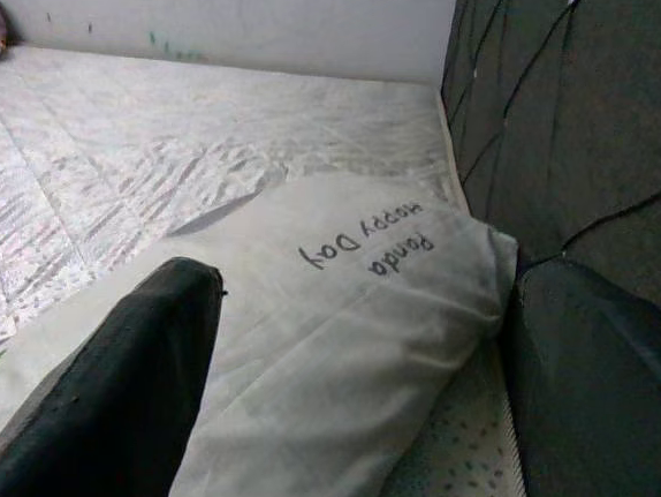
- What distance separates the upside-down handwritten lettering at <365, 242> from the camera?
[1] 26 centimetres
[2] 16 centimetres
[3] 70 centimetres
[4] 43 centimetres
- 4
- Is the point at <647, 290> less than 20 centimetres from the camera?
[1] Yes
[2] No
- 2
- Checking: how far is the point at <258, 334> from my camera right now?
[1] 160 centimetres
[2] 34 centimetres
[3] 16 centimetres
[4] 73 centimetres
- 2
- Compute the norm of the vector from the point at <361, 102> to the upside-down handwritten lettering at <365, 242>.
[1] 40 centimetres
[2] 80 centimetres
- 2
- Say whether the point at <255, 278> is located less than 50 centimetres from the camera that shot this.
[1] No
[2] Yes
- 2
